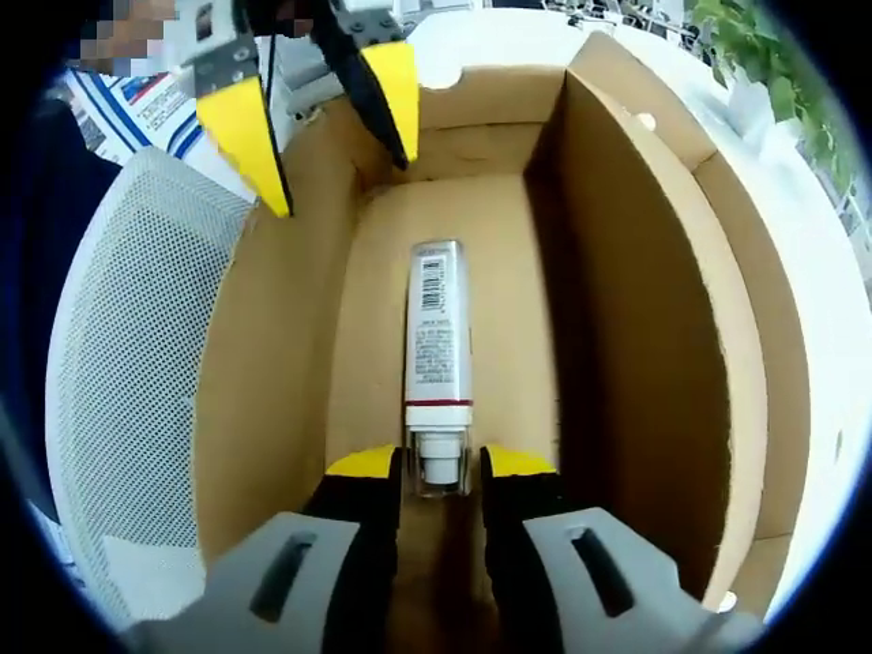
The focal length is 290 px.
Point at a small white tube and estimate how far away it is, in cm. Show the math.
Position in the image: (438, 327)
Edges: (406, 368), (470, 368)
Size in pixels = 470 - 406 = 64 px
Actual size ≈ 2.8 cm
Depth = focal length × actual size / size in pixels = 290 × 2.8 / 64 = 12.7 cm
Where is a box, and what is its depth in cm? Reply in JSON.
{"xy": [631, 307], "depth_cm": 9.5}
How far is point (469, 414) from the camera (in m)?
0.117
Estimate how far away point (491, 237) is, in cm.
17.0
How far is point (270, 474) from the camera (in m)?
0.095
